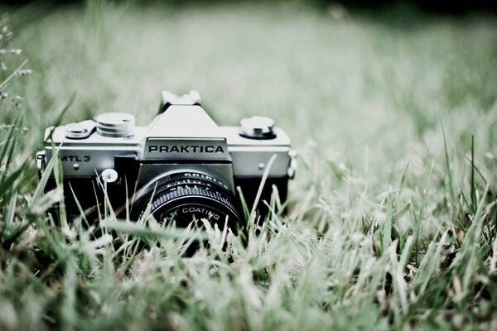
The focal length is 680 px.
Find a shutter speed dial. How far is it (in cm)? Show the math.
Location: (115, 125)
Opposite edges: (97, 124), (134, 126)
Apparent size = sqrt((134 - 97)^2 + (126 - 124)^2) = 37 px
True size: about 2.1 cm
Distance from the camera = focal length * true size / apparent size = 680 * 2.1 / 37 = 38.6 cm
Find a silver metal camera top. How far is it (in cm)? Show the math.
Location: (174, 144)
Opposite edges: (47, 141), (288, 146)
Apparent size = sqrt((288 - 47)^2 + (146 - 141)^2) = 241 px
True size: about 13.8 cm
Distance from the camera = focal length * true size / apparent size = 680 * 13.8 / 241 = 38.9 cm
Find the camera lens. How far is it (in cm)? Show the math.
Location: (190, 200)
Opposite edges: (141, 194), (234, 206)
Apparent size = sqrt((234 - 141)^2 + (206 - 194)^2) = 94 px
True size: about 5.2 cm
Distance from the camera = focal length * true size / apparent size = 680 * 5.2 / 94 = 37.6 cm
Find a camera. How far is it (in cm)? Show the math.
Location: (171, 165)
Opposite edges: (39, 163), (295, 165)
Apparent size = sqrt((295 - 39)^2 + (165 - 163)^2) = 256 px
True size: about 14.6 cm
Distance from the camera = focal length * true size / apparent size = 680 * 14.6 / 256 = 38.8 cm
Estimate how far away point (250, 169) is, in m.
0.41
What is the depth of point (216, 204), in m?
0.37
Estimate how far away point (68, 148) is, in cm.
37.8
